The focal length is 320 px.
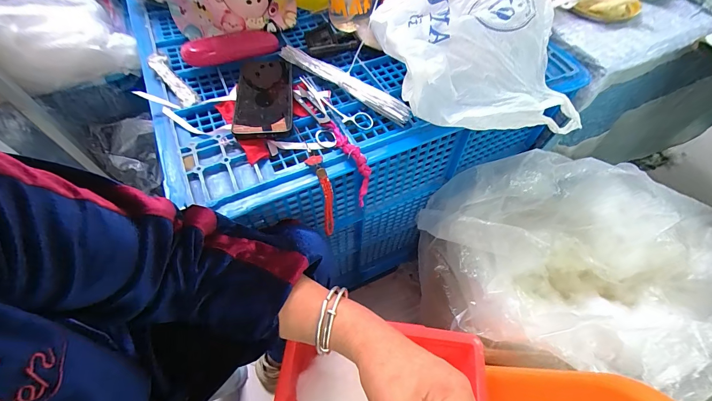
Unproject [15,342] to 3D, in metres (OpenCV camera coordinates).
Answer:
(-0.205, 0.085, 0.192)

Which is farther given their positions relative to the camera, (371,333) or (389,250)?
(389,250)

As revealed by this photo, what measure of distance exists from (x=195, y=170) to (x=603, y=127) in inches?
28.90

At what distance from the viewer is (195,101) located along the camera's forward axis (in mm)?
461

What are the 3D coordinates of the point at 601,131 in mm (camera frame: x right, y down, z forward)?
(490, -137, 637)

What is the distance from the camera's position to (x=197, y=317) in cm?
31.7

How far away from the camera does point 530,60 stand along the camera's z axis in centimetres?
40.3

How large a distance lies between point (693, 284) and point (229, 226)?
731mm

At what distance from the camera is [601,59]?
530mm

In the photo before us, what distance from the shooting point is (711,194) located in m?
1.111

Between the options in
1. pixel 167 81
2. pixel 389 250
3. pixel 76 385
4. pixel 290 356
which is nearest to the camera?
pixel 76 385

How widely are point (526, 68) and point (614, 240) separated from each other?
0.364 meters

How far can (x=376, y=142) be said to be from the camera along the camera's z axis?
1.423 ft

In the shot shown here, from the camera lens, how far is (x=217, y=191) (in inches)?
15.74

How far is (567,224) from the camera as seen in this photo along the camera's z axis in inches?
22.36

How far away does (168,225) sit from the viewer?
29.6 centimetres

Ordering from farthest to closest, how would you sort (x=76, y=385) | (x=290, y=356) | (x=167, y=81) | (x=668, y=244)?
(x=668, y=244)
(x=167, y=81)
(x=290, y=356)
(x=76, y=385)

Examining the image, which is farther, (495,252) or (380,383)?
(495,252)

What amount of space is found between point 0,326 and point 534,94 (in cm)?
54.4

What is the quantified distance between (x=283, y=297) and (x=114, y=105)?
77.5 centimetres

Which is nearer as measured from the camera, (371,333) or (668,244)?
(371,333)

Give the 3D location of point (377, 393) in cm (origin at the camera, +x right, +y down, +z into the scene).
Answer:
(1.6, 14.4, 23.7)

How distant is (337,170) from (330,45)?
0.869 ft
